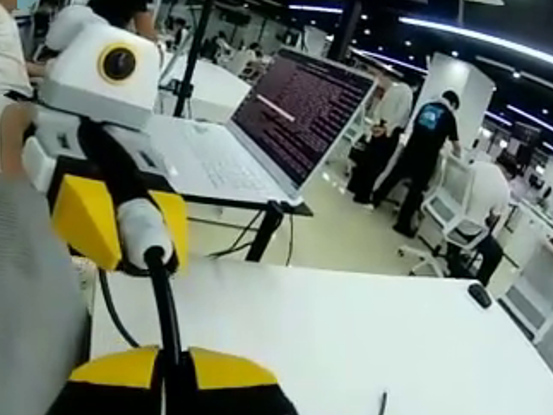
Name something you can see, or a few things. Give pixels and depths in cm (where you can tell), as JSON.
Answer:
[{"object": "cable", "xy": [166, 343]}, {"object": "gland", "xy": [144, 232], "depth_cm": 14.2}]

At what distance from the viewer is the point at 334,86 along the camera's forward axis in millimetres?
626

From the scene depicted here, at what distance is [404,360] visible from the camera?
60.2cm

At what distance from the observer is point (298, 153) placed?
636 mm

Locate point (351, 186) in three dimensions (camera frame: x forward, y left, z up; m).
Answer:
(4.123, -0.879, 0.236)

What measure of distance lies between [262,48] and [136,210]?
4.937 meters

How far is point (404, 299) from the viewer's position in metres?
0.809

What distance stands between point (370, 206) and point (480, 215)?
158.4 centimetres

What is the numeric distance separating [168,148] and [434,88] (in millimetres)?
6159

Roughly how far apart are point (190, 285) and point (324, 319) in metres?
0.244

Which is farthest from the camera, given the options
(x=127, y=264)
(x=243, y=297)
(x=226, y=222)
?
(x=226, y=222)

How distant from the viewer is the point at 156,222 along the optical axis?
0.487 ft

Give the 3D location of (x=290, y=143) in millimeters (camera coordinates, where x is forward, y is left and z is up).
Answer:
(663, -27, 117)

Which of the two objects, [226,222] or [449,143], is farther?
[449,143]

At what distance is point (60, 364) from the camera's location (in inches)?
12.59

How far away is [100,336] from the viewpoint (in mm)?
387

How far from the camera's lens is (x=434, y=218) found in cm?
285.1

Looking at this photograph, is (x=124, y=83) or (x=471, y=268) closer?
(x=124, y=83)
